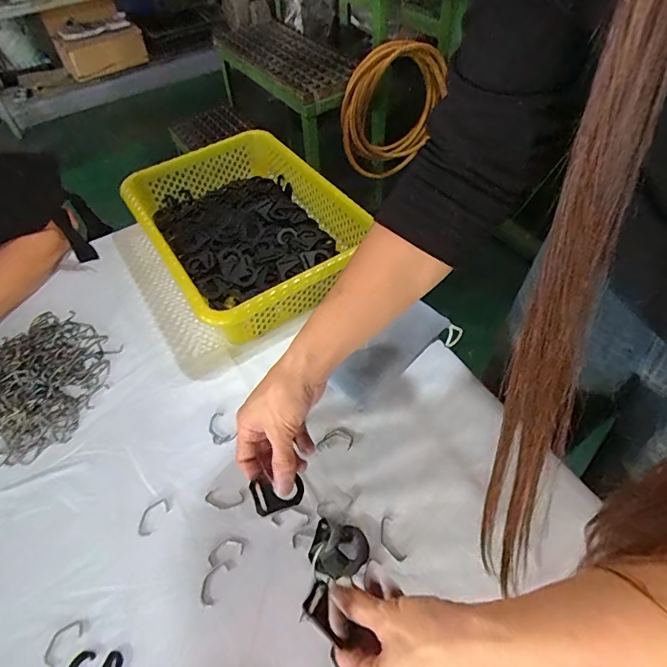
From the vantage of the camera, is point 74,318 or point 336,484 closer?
point 336,484

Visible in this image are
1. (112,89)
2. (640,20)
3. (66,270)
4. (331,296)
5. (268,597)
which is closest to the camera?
(640,20)

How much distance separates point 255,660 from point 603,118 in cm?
44.0

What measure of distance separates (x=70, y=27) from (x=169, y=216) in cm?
210.7

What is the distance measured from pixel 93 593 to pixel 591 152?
0.499 metres

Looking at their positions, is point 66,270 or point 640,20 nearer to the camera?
point 640,20

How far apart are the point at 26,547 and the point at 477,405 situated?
47.8 cm

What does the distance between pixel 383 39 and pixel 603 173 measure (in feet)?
4.181

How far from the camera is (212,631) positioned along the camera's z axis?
396 mm

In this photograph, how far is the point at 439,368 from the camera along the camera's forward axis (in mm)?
543

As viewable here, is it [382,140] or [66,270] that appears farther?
[382,140]

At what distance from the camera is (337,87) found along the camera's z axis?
1219 mm

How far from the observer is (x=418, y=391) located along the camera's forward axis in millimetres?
523

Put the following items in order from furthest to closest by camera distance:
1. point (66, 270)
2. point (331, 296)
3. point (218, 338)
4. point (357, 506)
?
1. point (66, 270)
2. point (218, 338)
3. point (357, 506)
4. point (331, 296)

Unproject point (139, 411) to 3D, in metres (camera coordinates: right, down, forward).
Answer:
(-0.226, 0.089, 0.522)

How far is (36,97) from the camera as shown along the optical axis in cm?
216.5

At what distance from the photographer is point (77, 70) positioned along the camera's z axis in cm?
206.0

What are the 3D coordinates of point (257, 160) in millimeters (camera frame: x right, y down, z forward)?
(-129, -294, 737)

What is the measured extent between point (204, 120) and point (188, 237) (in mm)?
1191

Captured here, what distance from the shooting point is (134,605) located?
0.407 m

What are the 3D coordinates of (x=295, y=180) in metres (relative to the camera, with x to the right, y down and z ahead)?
(-0.061, -0.243, 0.692)

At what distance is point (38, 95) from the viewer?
7.177 feet

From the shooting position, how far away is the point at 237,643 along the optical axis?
1.284 ft
